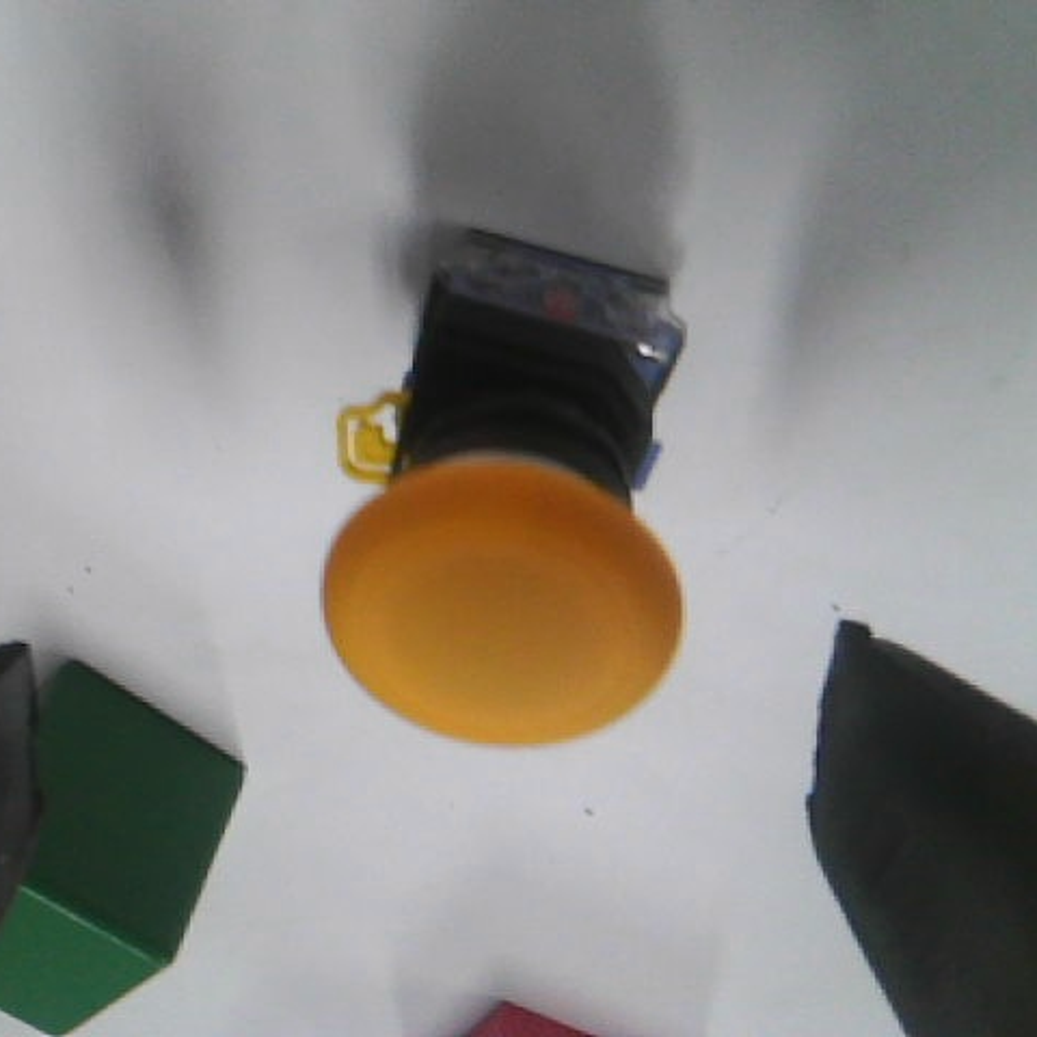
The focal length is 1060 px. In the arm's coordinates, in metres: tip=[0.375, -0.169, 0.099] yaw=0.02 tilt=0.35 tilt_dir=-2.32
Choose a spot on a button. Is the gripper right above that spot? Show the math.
Button: pixel (510, 590)
Where the gripper would land: (517, 459)
Error right in the picture ≈ 0.008 m
Error up in the picture ≈ 0.031 m, ignoring height (the point only appears below the landing spot because of the viewpoint)
Picture right, in the arm's axes = (cos(yaw), sin(yaw)) = (cos(0.02), sin(0.02)) = (1.000, 0.020)
Picture up, in the arm's axes = (-sin(yaw), cos(yaw)) = (-0.020, 1.000)
Move = error right × picture right + error up × picture up = 0.008 × (1.000, 0.020) + 0.031 × (-0.020, 1.000) = (0.007, 0.031) m
New position = tip + move = (0.375, -0.169) + (0.007, 0.031) = (0.382, -0.138) m
Length of the move = √(0.007² + 0.031²) = 0.032 m
Lined up (within 0.02 m)? 0.032 ≥ 0.02, so no
